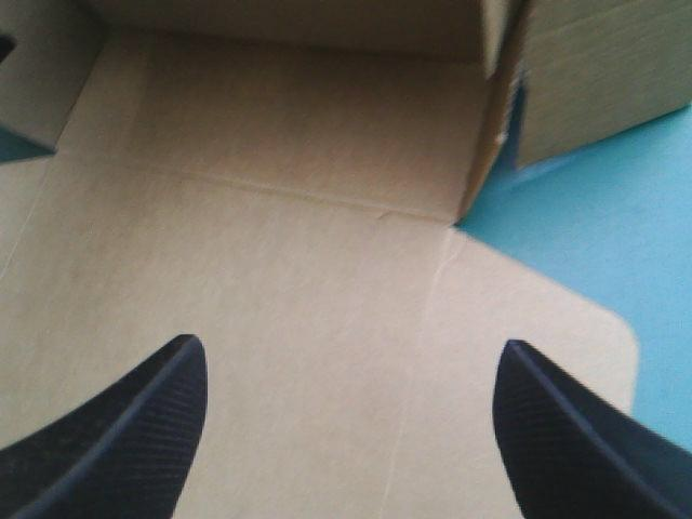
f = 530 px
### Is the box floor at x=281, y=270 nearer to the point the photo was taken from than the point at x=68, y=22?
A. Yes
B. No
A

### Please determine whether the point at x=127, y=321 is closer to the camera than the point at x=590, y=481.
A. No
B. Yes
A

### If I'm looking through this camera, how far away is the point at x=454, y=315?
A. 163 mm
B. 273 mm
B

### Estimate how far the point at x=489, y=278 lies from the box floor at x=281, y=270 in the physical scene.
A. 25 mm
B. 53 mm
C. 113 mm
C

### Distance between the point at x=454, y=315 and the point at x=127, y=321 please
A. 188 mm
B. 359 mm
A

### What's the camera depth reading for the point at x=489, y=278?
A. 275 mm
B. 475 mm
C. 92 mm
D. 159 mm
A

### Is the camera closer to the point at x=177, y=350 than to the point at x=50, y=47?
A. No
B. Yes
B

